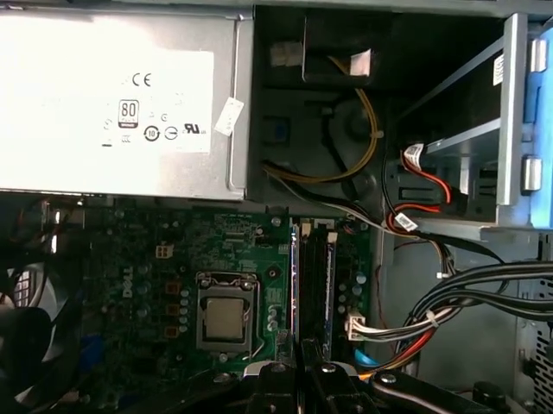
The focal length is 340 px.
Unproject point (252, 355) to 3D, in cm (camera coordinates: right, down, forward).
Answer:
(-1.9, 12.0, 28.4)

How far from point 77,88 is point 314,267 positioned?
7.87 inches

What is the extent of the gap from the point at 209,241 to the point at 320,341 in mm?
120

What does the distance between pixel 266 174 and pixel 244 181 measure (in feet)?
0.494

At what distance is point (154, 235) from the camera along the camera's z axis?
286mm

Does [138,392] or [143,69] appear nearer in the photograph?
[143,69]

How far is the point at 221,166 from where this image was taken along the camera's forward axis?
0.144 meters

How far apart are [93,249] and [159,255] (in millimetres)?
49

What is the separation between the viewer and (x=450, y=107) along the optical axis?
19.7 cm

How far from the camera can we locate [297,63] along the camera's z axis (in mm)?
209

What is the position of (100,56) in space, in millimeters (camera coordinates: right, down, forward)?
(-74, -66, 143)

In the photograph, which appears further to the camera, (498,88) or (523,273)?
(523,273)

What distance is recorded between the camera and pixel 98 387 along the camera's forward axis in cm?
28.7

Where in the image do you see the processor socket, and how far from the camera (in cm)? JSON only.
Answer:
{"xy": [224, 320], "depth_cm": 28.1}

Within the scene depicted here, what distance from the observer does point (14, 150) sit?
0.472ft

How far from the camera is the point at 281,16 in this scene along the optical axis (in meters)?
0.148

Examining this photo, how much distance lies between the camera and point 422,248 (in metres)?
0.300

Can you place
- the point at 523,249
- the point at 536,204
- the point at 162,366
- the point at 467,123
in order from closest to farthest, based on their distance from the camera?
the point at 536,204 → the point at 467,123 → the point at 523,249 → the point at 162,366

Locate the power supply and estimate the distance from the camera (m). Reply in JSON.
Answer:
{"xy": [112, 95], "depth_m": 0.143}
